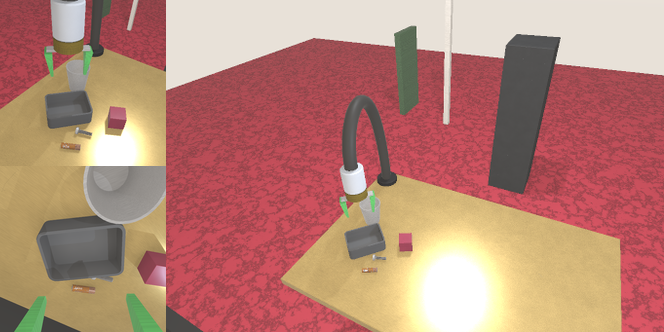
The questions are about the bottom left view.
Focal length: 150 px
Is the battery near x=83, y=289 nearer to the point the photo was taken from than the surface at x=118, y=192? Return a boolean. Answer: false
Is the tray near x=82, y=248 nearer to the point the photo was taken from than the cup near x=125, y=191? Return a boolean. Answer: false
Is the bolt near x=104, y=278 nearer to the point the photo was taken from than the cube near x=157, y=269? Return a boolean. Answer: false
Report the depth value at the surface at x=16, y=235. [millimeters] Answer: approx. 257 millimeters
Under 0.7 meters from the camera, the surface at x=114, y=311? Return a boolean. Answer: true
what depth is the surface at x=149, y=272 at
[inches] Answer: approx. 10.0 inches
